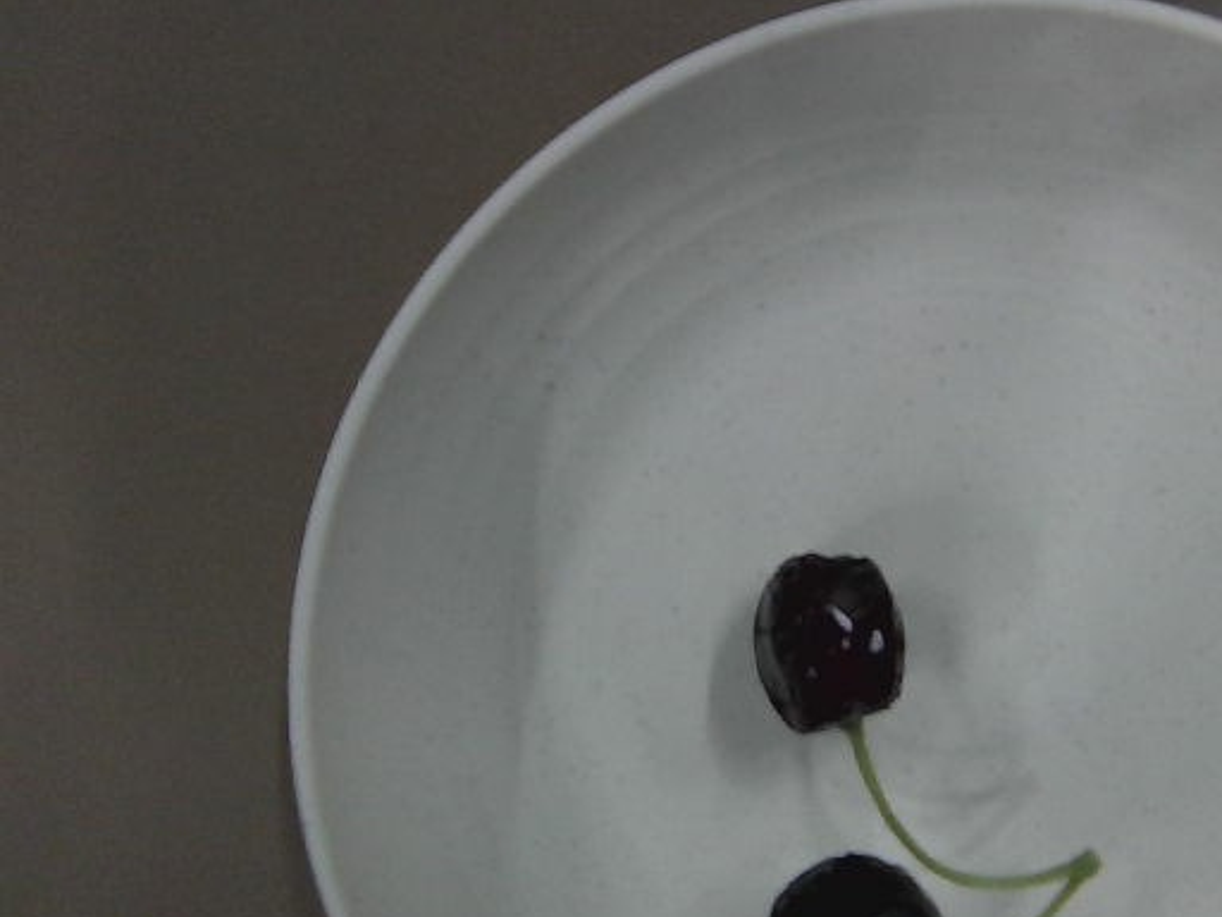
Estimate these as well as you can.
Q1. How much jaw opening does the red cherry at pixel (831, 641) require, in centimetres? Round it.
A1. approx. 2 cm

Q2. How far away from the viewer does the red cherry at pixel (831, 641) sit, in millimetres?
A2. approx. 159 mm

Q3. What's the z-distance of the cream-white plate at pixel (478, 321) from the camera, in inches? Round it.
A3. approx. 6 in

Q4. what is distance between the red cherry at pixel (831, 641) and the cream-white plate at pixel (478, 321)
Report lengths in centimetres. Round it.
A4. approx. 7 cm

